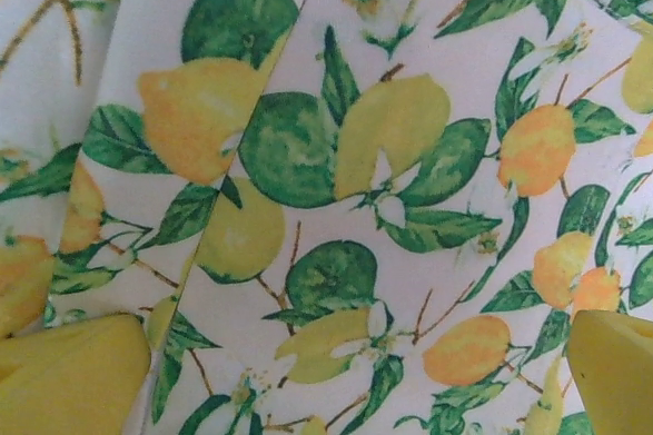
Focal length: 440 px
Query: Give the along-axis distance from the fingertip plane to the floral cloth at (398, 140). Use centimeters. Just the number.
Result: 1.4
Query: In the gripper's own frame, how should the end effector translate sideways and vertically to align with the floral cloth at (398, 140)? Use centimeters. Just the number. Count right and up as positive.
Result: 0.9, 3.9
